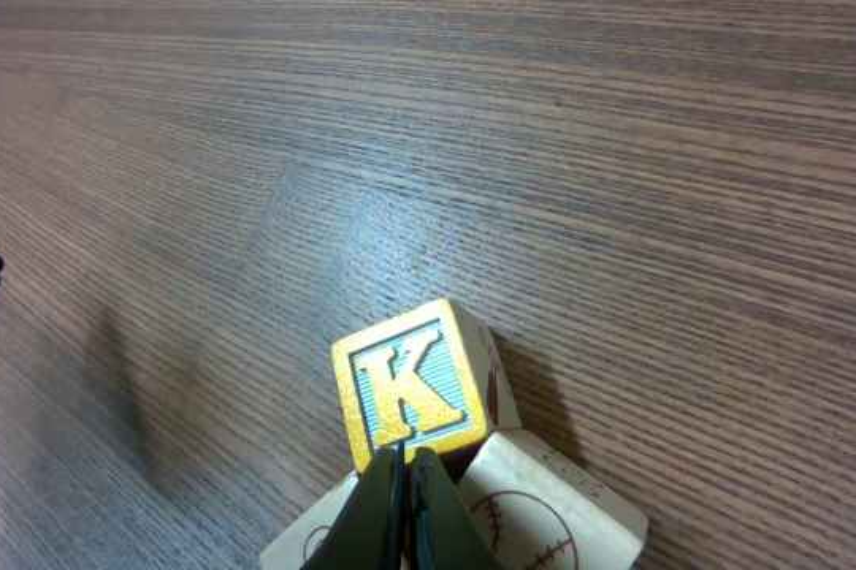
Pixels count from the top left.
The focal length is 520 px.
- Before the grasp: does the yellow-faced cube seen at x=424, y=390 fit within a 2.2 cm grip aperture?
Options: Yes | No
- No
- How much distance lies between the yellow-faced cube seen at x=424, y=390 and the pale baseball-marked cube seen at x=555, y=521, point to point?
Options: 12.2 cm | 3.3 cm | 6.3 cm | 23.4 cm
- 3.3 cm
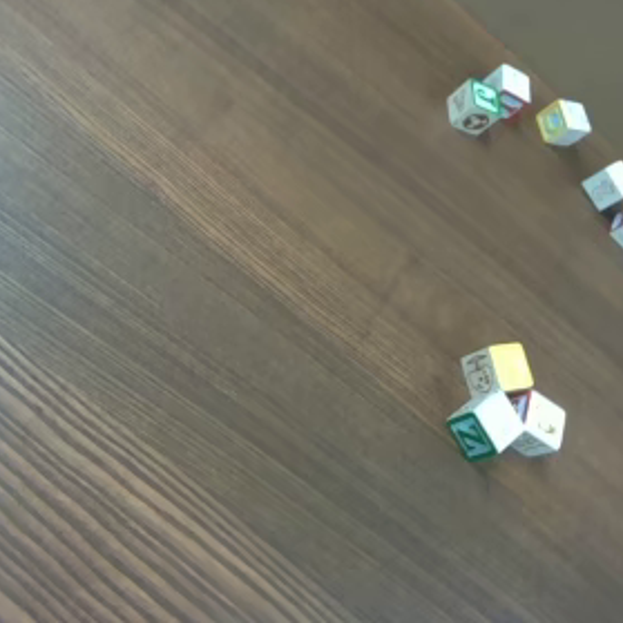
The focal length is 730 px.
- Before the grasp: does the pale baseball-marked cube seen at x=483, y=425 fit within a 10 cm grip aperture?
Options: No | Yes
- Yes
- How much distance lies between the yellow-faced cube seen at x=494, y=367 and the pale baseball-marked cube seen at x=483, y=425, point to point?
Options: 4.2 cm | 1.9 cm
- 4.2 cm
